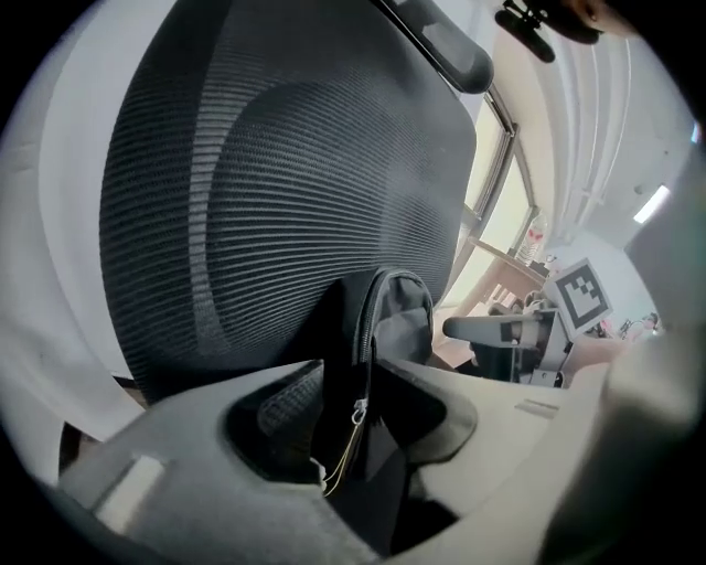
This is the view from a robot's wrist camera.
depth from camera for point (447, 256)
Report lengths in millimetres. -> 283
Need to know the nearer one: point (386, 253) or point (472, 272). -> point (386, 253)
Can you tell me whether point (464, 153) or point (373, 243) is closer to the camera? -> point (373, 243)
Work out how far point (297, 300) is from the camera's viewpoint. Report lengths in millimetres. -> 120
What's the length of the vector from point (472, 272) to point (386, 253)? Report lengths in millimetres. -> 1583
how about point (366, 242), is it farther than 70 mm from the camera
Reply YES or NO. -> YES
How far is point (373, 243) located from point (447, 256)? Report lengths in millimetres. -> 208
